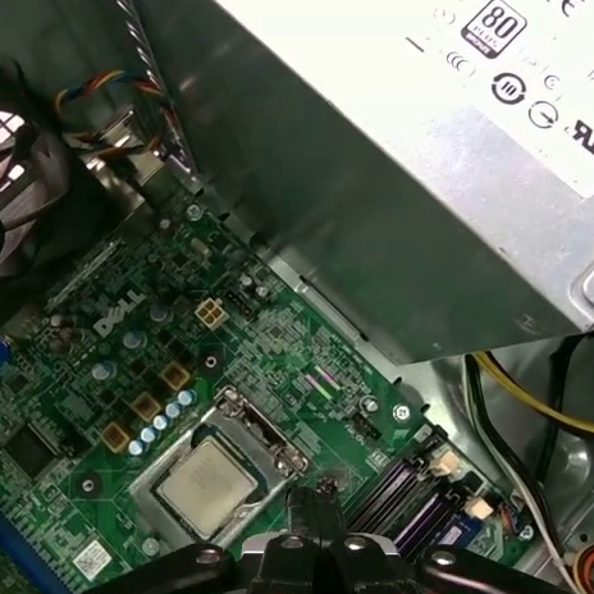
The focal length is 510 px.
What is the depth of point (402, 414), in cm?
22.5
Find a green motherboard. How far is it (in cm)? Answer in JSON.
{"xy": [170, 324], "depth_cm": 23.2}
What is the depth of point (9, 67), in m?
0.14
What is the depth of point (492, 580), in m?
0.10
